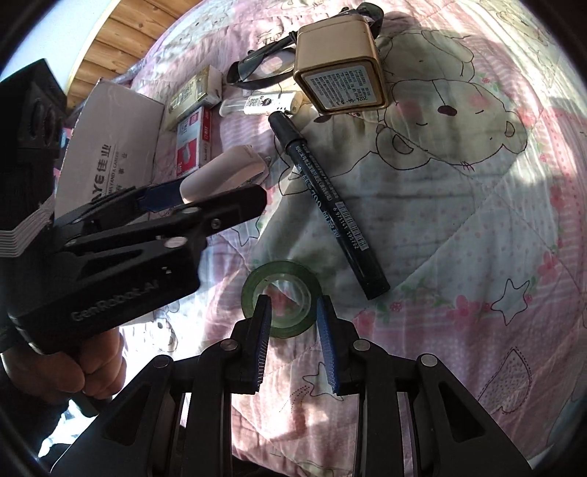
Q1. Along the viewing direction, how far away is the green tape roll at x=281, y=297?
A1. 142 mm

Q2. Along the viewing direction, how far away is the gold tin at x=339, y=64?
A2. 87 mm

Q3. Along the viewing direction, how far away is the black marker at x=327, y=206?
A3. 121 mm

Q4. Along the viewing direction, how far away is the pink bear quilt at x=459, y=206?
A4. 95 mm

